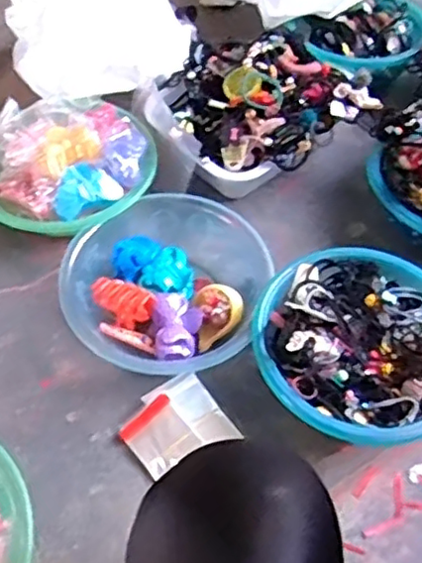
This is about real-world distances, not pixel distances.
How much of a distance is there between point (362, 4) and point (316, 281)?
1.832ft

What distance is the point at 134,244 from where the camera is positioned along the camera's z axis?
0.772 m

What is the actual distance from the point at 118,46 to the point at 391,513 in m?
0.781

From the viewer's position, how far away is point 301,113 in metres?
0.822

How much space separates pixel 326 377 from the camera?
2.184 ft

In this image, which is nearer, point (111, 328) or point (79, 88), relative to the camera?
point (111, 328)

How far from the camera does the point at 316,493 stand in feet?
1.398

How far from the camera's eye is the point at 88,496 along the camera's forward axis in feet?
2.172

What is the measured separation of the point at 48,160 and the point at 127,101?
0.741ft

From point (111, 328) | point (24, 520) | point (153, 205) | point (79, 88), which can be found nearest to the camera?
point (24, 520)

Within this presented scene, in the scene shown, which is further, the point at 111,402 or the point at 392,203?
the point at 392,203

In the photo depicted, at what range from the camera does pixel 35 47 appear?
3.206ft

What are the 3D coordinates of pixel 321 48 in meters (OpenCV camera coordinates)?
(0.175, -0.369, 0.994)

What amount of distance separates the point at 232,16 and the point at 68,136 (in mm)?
517

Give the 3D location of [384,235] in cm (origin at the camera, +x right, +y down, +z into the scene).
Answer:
(22.8, -6.1, 84.6)

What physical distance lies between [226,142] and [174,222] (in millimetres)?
124

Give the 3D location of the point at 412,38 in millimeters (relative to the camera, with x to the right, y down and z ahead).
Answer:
(327, -394, 1023)

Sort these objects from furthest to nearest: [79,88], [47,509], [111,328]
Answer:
[79,88], [111,328], [47,509]

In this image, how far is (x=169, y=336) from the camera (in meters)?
0.722

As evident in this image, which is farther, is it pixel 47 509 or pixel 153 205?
pixel 153 205

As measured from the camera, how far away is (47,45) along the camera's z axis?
0.980m

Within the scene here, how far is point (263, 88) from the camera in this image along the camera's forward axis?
84.8cm

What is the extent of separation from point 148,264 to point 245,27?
0.578 metres
